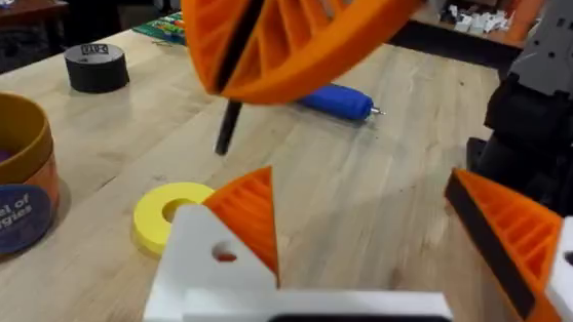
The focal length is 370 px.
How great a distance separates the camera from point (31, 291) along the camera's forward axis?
0.295m

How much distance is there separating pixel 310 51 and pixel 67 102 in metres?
0.529

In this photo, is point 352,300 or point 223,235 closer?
point 352,300

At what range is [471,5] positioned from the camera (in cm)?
183.7

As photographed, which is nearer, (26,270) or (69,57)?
(26,270)

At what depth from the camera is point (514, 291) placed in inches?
6.06

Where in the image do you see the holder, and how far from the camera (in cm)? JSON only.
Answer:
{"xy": [148, 219], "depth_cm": 35.2}

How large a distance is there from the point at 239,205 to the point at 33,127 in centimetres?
32.2

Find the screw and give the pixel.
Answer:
(228, 125)

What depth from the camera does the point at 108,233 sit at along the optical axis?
35.2 cm

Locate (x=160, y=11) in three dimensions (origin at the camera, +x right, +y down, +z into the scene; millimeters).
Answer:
(-836, -992, 2454)

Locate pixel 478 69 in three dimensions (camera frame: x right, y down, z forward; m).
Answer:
(0.440, -0.211, 0.874)

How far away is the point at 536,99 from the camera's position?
1.290 feet

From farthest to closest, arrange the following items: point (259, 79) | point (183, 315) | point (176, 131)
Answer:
point (176, 131) → point (259, 79) → point (183, 315)

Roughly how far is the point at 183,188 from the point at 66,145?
0.180 meters

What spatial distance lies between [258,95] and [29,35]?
12.054 ft

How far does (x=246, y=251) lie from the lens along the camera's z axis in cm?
10.4

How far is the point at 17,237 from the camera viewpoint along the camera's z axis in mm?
309

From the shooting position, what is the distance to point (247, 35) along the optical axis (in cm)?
14.0
